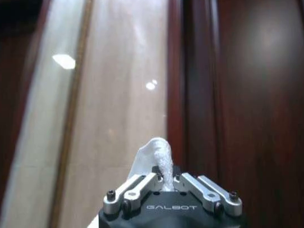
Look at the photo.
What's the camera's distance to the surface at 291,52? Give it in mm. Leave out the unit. 799
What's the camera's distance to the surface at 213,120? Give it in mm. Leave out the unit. 832
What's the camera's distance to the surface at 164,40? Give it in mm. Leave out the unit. 930
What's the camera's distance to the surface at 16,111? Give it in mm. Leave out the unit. 1272
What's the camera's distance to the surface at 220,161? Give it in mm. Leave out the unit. 777
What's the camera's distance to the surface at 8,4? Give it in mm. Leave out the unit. 1529
